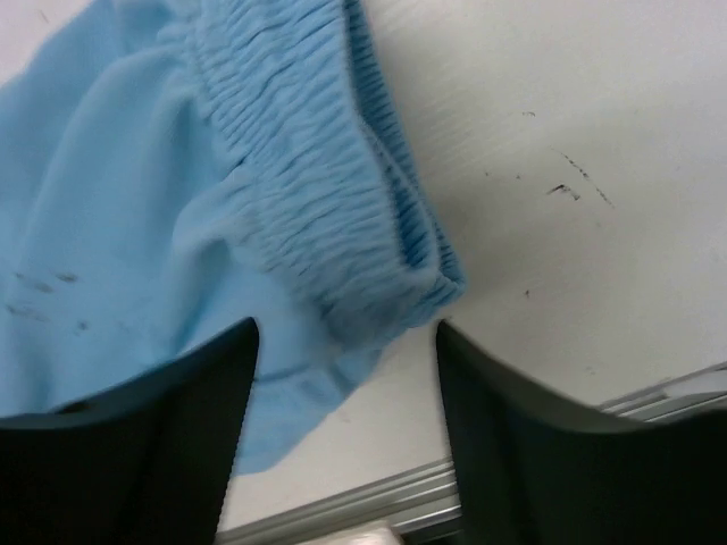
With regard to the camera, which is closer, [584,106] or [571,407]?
[571,407]

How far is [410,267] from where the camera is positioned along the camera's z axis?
6.61 inches

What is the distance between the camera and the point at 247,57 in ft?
0.555

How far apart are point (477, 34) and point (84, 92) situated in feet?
0.566

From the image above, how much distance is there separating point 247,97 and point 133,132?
0.061 meters

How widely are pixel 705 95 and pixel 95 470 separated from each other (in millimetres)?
244

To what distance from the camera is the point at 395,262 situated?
0.165 metres

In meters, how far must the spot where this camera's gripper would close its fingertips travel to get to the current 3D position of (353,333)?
0.040

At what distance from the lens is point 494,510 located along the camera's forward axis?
84 mm

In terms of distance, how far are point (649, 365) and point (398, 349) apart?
136mm

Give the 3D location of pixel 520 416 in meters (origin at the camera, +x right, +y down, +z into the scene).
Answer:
(0.026, 0.023, 0.073)

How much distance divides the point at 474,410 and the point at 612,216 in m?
0.157

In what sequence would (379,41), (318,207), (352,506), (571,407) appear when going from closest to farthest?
1. (571,407)
2. (318,207)
3. (379,41)
4. (352,506)

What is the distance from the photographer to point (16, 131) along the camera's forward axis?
0.203 metres

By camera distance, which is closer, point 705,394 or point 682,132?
point 682,132

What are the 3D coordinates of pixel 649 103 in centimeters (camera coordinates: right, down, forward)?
(12.3, -7.6, 18.9)

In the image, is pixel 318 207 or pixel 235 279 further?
pixel 235 279

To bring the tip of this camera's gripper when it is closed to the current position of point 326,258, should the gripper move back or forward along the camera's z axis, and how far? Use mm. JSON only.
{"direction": "forward", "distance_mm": 24}

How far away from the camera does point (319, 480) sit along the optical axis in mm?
300

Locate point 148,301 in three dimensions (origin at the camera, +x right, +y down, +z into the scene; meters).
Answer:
(-0.112, 0.012, 0.231)

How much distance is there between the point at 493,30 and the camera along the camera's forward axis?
0.606 ft

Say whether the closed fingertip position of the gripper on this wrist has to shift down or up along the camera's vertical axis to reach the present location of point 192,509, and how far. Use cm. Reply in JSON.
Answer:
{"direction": "down", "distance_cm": 3.3}

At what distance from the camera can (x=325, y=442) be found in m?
0.285

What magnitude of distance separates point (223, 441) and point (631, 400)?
0.233 meters

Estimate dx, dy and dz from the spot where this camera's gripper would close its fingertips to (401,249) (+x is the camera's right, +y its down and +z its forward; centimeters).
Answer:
(2.0, -2.8, 1.7)

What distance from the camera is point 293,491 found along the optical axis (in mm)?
306

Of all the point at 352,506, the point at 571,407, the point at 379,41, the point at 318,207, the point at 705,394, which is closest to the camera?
the point at 571,407
